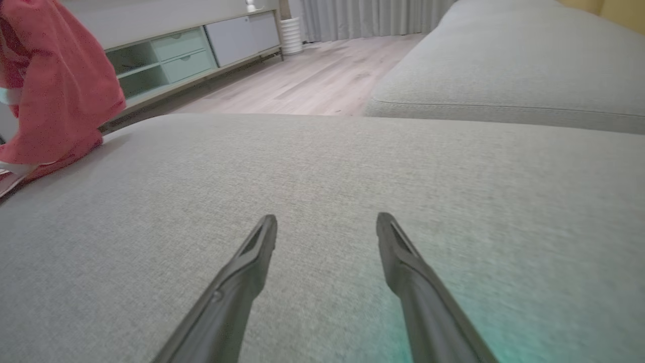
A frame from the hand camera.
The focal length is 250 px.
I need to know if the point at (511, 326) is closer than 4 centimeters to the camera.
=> no
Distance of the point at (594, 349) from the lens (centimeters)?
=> 8.0 centimeters
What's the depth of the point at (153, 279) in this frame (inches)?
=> 5.4 inches
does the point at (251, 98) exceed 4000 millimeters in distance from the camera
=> no
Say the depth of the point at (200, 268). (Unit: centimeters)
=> 13.7 centimeters
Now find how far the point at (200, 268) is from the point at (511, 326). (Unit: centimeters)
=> 14.6 centimeters
